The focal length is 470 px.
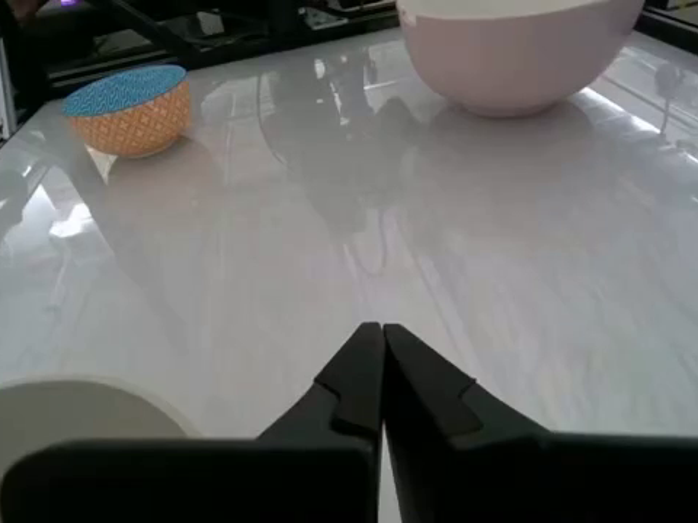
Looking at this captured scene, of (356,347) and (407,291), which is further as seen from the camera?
(407,291)

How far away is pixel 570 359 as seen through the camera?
21.1 cm

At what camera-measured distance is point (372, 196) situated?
330mm

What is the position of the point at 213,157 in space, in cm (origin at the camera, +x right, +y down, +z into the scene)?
(-12.1, -9.2, 41.2)

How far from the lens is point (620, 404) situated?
19.2 cm

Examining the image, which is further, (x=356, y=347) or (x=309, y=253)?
(x=309, y=253)

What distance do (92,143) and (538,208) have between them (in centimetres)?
37.2

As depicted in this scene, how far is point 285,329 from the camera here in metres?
0.247

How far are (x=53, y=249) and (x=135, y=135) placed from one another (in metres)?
0.127

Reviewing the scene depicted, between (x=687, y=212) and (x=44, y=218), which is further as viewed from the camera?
(x=44, y=218)

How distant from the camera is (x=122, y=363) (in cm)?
24.2

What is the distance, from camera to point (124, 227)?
34.5 cm

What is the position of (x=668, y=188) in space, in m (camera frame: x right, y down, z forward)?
(0.195, -0.045, 0.294)

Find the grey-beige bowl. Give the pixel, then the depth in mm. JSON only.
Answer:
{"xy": [23, 414], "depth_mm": 166}

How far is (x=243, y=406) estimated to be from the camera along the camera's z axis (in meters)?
0.213

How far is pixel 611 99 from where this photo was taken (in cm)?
39.1

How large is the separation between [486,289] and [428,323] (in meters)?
0.038

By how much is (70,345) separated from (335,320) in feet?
0.496
